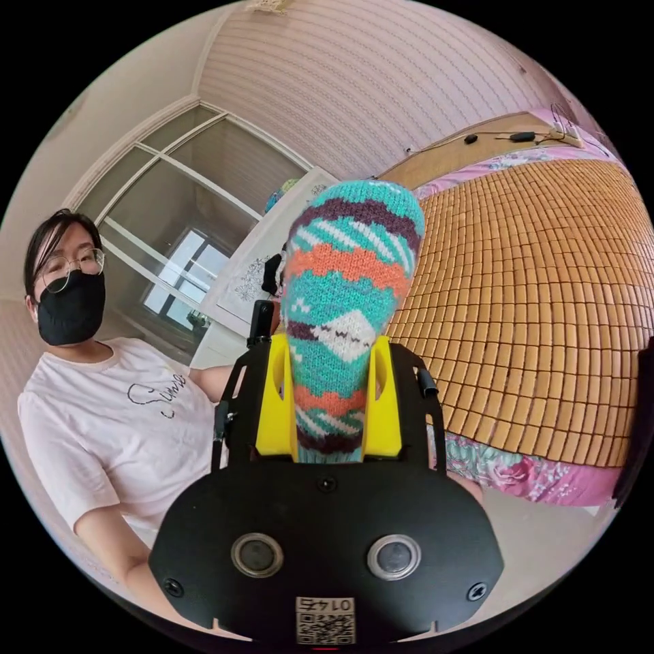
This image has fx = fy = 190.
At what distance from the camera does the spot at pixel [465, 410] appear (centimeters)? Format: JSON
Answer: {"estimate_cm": 27.9}
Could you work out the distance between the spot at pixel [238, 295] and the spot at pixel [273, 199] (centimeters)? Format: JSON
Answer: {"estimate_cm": 124.7}
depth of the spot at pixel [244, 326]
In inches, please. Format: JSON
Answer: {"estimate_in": 63.6}
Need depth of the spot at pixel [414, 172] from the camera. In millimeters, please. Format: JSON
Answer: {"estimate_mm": 972}
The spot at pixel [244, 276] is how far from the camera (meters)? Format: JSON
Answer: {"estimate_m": 1.557}
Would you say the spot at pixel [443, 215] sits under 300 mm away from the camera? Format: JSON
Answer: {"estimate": false}
